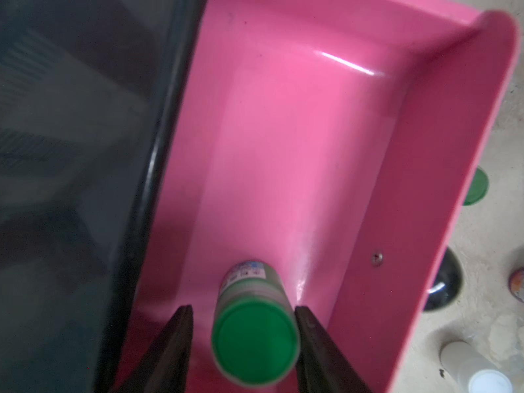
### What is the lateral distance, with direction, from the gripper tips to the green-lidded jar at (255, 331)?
Right: 0.3 cm.

